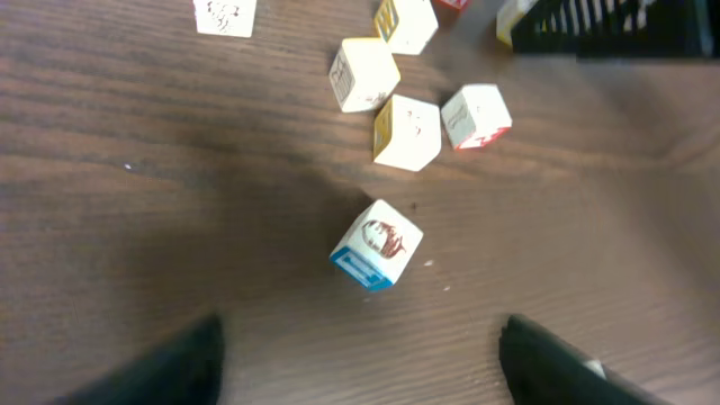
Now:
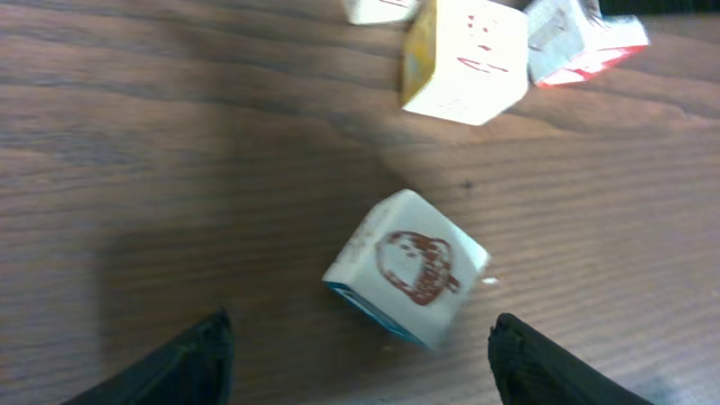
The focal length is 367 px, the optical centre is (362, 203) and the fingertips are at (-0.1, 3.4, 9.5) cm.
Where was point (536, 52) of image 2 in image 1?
[451, 129]
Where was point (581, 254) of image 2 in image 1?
[485, 251]
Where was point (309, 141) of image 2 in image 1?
[318, 178]
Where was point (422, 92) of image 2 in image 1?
[383, 151]
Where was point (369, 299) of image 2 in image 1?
[359, 254]
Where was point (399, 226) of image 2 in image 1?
[374, 218]
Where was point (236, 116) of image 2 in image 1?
[277, 163]
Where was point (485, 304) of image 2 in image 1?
[426, 277]
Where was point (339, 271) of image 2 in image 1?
[341, 244]
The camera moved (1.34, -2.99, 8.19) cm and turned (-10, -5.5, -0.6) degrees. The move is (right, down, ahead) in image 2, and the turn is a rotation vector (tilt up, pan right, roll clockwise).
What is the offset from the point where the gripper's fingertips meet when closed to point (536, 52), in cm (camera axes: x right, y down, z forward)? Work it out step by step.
Same point in image 1: (451, 129)
Lens distortion: small
With the camera's turn undone = (451, 129) rotated by (10, 5.5, 0.6) degrees = (497, 57)
Disparity in x = 497 - 536 = -39 px
Pixels from centre = 497 - 362 = 135 px
Depth = (focal length × move right - pixels from centre × move ahead) / disparity = (367 × 1.34 - 135 × 8.19) / (-39) = (491.78 - 1105.65) / (-39) = -613.87 / (-39) = 15.7 cm
Right of the camera = (x - centre x) × depth / focal length = (536 - 362) × 15.7 / 367 = 7.4 cm
Down from the camera = (y - centre y) × depth / focal length = (52 - 203) × 15.7 / 367 = -6.5 cm
Offset = (right, down, depth) - fingertips = (7.4, -6.5, 15.7) - (-0.1, 3.4, 9.5) = (7.5, -9.9, 6.2) cm
Between the fingers? no
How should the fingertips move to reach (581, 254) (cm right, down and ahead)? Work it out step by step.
Same point in image 1: (485, 251)
Lens distortion: small
With the camera's turn undone = (485, 251) rotated by (10, 5.5, 0.6) degrees = (524, 189)
Disparity in y = 189 - 254 = -65 px
Pixels from centre = 189 - 203 = -14 px
Depth = (focal length × move down - pixels from centre × move ahead) / disparity = (367 × (-2.99) - (-14) × 8.19) / (-65) = (-1097.33 - (-114.66)) / (-65) = -982.67 / (-65) = 15.1 cm
Right of the camera = (x - centre x) × depth / focal length = (581 - 362) × 15.1 / 367 = 9.0 cm
Down from the camera = (y - centre y) × depth / focal length = (254 - 203) × 15.1 / 367 = 2.1 cm
Offset = (right, down, depth) - fingertips = (9.0, 2.1, 15.1) - (-0.1, 3.4, 9.5) = (9.1, -1.3, 5.6) cm
Between the fingers? no
